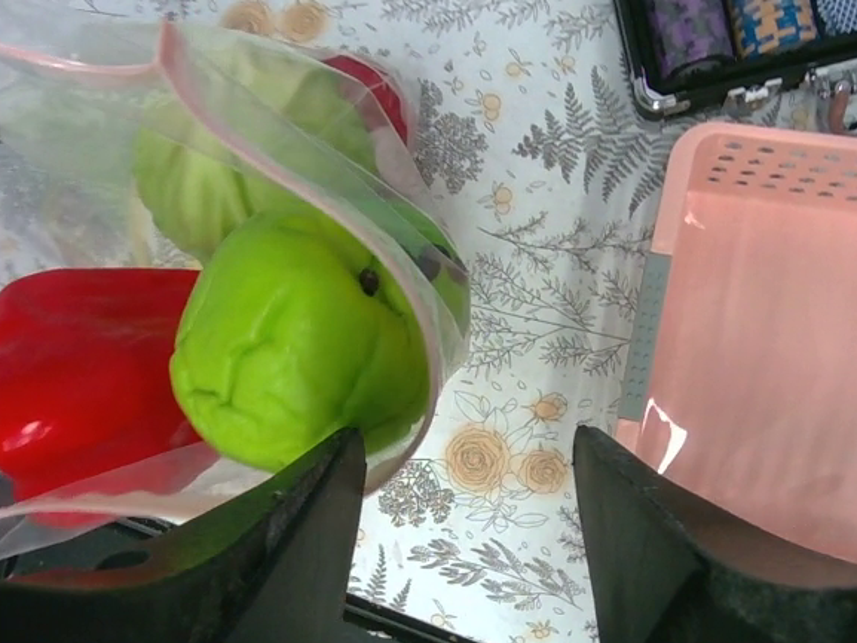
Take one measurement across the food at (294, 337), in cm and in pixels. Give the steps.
True size ≈ 5.9 cm
Edge pixels: (171, 361), (413, 315)
Apparent size = sqrt((413 - 171)^2 + (361 - 315)^2) = 246 px
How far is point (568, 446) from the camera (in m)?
0.391
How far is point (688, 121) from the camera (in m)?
0.381
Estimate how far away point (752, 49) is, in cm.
33.9
